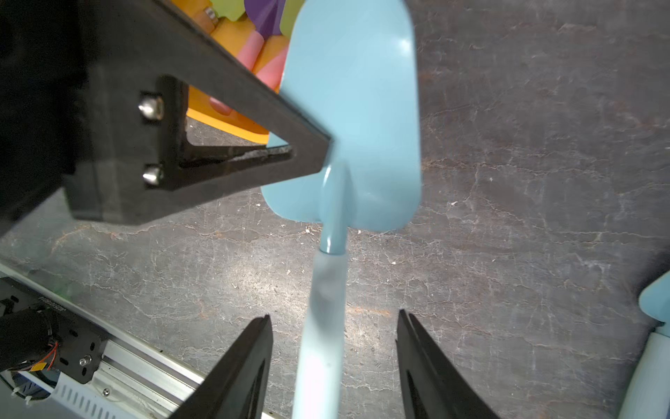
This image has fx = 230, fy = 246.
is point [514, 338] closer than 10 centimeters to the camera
Nope.
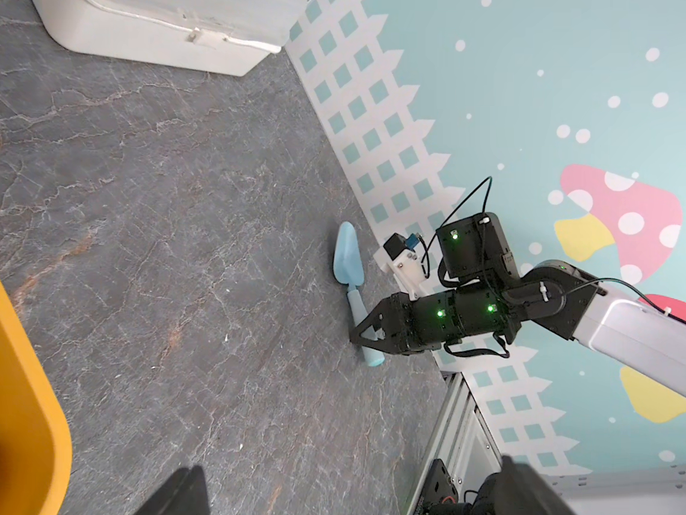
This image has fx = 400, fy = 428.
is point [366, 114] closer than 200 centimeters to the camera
Yep.
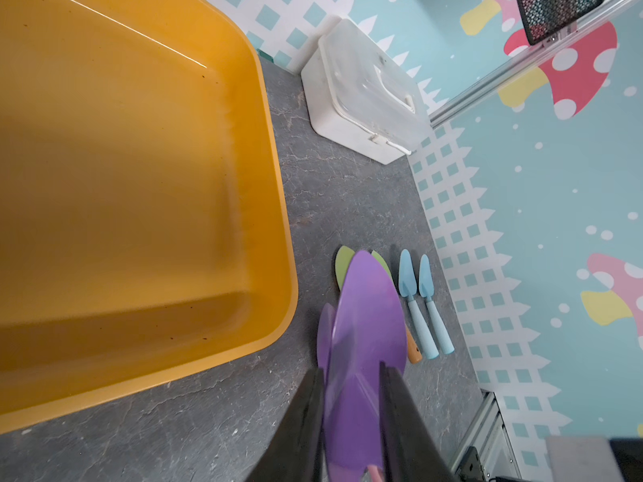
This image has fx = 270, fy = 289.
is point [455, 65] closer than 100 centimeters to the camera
Yep.
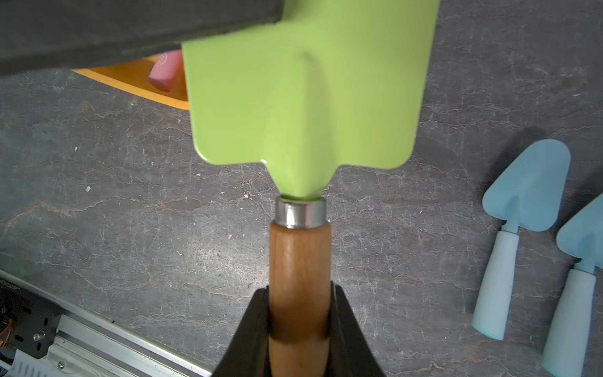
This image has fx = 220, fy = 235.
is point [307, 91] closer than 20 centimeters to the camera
Yep.
